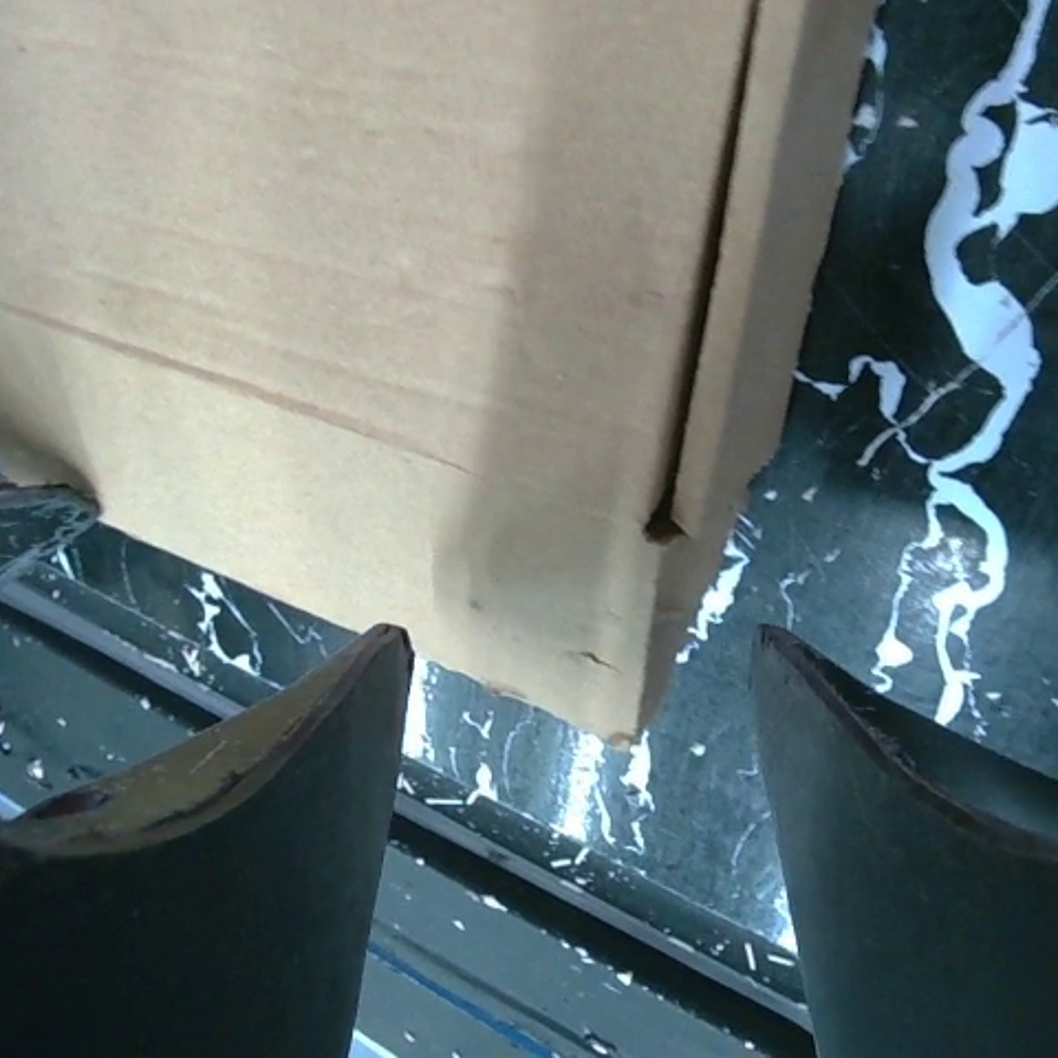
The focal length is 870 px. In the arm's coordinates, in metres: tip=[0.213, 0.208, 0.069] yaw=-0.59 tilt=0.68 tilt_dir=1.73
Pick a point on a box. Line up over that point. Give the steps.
Box: at (364, 287)
Going straight down, the gripper lands at: (582, 650)
Offset right in the picture ≈ -0.037 m
Offset up in the picture ≈ 0.059 m
Picture right, in the arm's axes = (cos(yaw), sin(yaw)) = (cos(-0.59), sin(-0.59)) = (0.831, -0.556)
Picture up, in the arm's axes = (-sin(yaw), cos(yaw)) = (0.556, 0.831)
Move = offset right * picture right + offset up * picture up = -0.037 * (0.831, -0.556) + 0.059 * (0.556, 0.831) = (0.002, 0.070) m
Target = tip + move = (0.213, 0.208) + (0.002, 0.070) = (0.215, 0.278) m
Length of the move = sqrt(0.002^2 + 0.070^2) = 0.070 m
Already lined up (within 0.02 m)? 0.070 >= 0.02, so no
